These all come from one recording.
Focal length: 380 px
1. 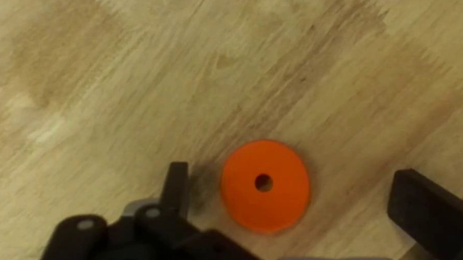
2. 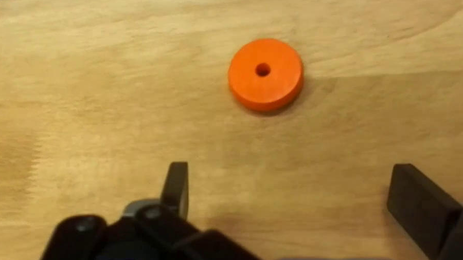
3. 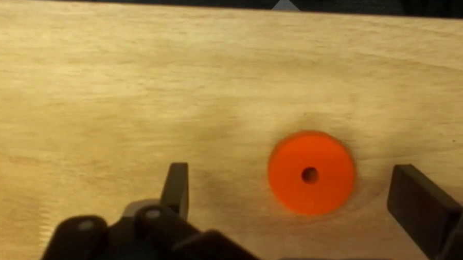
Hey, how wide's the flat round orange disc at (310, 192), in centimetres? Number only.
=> 3.8
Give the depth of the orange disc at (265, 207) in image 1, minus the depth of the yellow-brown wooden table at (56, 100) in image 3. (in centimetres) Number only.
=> -2.7
